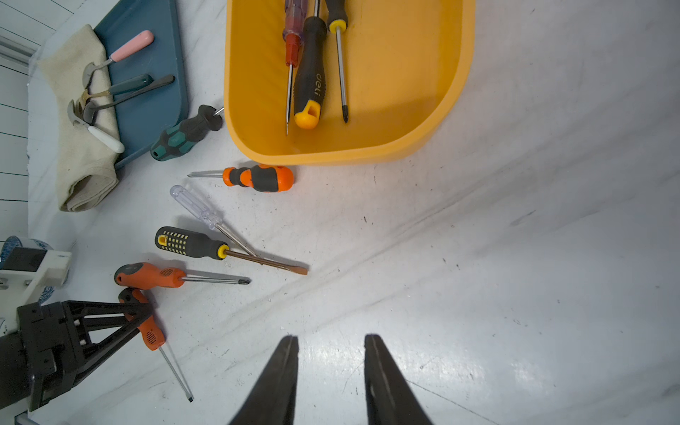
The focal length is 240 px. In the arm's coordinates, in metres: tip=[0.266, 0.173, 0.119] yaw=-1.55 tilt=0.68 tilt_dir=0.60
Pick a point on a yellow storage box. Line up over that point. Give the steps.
Yellow storage box: at (331, 158)
Spot straight below the gripper: (384, 291)
Offset right in the picture ≈ -0.016 m
Offset up in the picture ≈ 0.085 m
Picture right, in the arm's axes = (cos(yaw), sin(yaw)) = (cos(-1.55), sin(-1.55)) = (0.021, -1.000)
Picture up, in the arm's axes = (-sin(yaw), cos(yaw)) = (1.000, 0.021)
Move = offset right * picture right + offset up * picture up = -0.016 * (0.021, -1.000) + 0.085 * (1.000, 0.021) = (0.085, 0.018) m
Goal = tip + move = (0.266, 0.173) + (0.085, 0.018) = (0.351, 0.191) m
Length of the move = sqrt(0.085^2 + 0.018^2) = 0.087 m
Lined up to begin with (within 0.02 m)? 0.087 >= 0.02, so no
